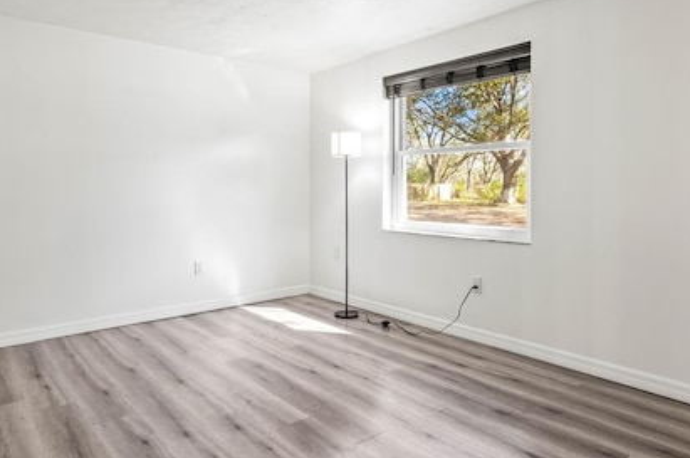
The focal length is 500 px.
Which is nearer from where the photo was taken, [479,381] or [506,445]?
[506,445]

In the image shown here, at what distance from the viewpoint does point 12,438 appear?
2.26 m

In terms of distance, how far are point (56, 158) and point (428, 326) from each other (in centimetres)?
302

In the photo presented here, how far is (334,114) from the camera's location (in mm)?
4699

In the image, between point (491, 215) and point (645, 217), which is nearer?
point (645, 217)

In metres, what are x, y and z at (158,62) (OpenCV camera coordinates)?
(-1.53, -1.37, 3.99)

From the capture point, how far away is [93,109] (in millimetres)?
3711

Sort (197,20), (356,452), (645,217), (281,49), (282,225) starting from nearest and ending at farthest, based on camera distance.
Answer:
(356,452), (645,217), (197,20), (281,49), (282,225)

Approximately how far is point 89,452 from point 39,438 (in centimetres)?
30

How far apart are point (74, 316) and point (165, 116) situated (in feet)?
5.50

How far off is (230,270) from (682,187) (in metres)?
3.47

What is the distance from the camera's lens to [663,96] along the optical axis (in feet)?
8.42

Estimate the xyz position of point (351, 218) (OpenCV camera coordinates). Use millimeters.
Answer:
(61, -105, 4571)

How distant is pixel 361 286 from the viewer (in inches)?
178

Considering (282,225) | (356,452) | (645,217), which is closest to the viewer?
(356,452)

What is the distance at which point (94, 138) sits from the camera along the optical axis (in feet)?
12.3

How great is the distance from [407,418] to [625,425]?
99 centimetres

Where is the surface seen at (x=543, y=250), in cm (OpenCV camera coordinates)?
(125, 13, 316)

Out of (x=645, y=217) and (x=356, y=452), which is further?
(x=645, y=217)

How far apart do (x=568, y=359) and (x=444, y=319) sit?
968mm

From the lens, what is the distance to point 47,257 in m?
3.60

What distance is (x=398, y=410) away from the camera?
2.53 meters

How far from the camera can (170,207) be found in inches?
164
